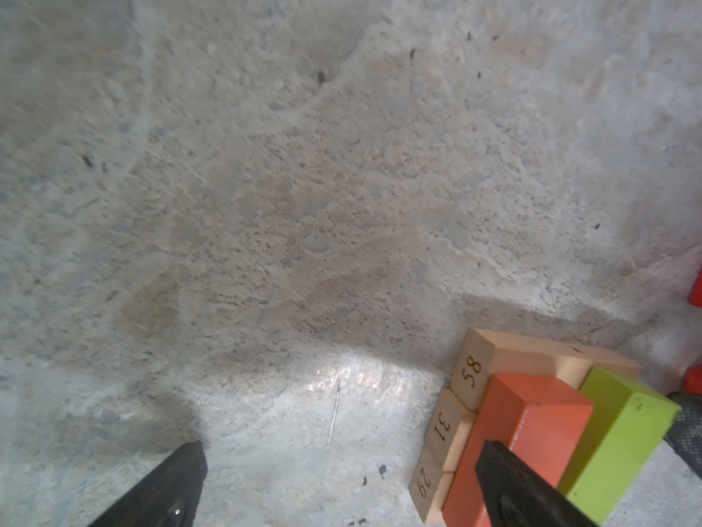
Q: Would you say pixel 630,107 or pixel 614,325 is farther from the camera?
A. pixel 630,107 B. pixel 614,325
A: B.
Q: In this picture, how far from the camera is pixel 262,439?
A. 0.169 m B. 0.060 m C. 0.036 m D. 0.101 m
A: D.
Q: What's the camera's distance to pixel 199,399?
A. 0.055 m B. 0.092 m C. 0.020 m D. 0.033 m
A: B.
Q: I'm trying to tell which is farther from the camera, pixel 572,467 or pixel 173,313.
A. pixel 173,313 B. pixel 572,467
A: B.
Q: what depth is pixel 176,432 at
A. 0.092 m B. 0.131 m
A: A.
